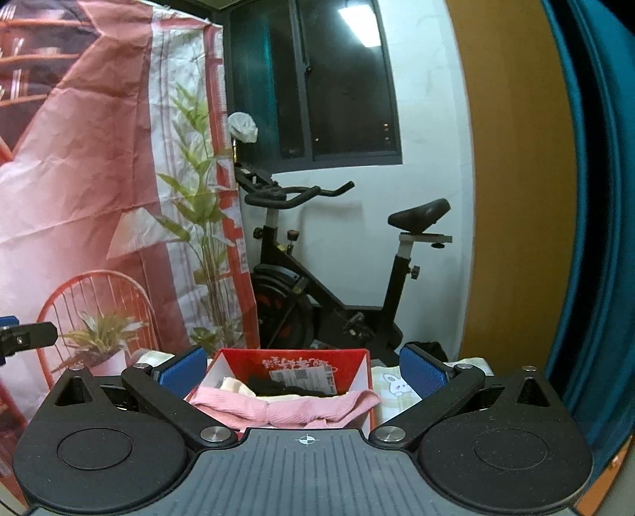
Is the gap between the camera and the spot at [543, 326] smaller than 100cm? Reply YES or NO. YES
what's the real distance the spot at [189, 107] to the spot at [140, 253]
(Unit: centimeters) Approximately 56.0cm
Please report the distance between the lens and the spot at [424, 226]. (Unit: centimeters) Approximately 96.2cm
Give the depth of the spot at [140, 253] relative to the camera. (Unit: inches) Approximately 31.6in
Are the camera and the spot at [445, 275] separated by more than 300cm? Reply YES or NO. NO
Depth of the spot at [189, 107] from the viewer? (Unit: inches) Approximately 35.2in
